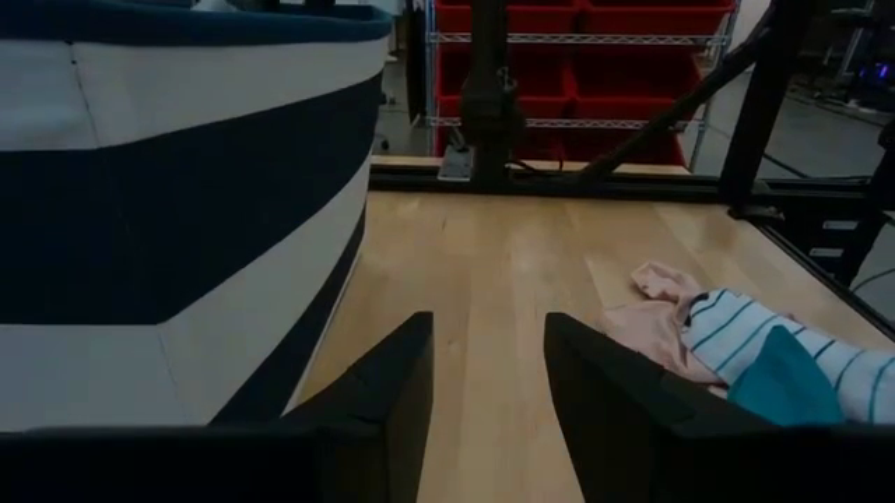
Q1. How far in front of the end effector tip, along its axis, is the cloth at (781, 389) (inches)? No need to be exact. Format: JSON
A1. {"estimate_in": 6}

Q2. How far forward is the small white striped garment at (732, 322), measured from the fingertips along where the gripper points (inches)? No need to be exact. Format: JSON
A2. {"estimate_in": 9}

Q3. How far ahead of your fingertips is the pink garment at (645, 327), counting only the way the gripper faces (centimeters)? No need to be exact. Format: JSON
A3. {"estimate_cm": 27}

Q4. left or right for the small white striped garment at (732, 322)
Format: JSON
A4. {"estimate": "right"}

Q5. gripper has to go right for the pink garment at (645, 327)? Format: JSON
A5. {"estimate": true}

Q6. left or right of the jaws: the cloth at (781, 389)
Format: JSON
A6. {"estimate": "right"}

